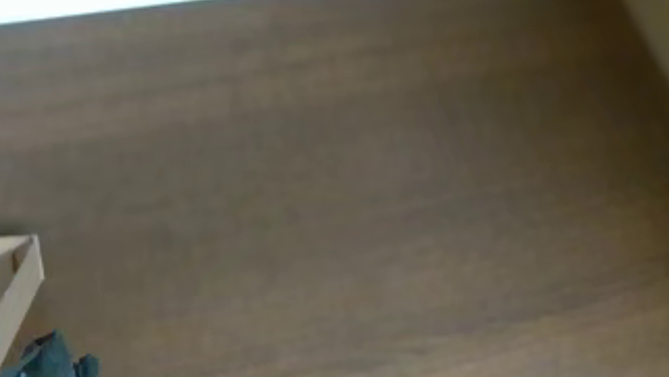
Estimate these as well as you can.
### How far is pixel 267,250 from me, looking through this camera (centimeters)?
62.3 cm.

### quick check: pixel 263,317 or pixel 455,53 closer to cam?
Pixel 263,317.

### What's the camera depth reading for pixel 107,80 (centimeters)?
69.0 cm.

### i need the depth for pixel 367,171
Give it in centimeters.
66.6 cm.

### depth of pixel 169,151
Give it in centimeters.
65.9 cm.

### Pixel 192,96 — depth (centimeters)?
68.9 cm.

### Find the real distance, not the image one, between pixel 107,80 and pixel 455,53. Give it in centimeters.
36.4 cm.

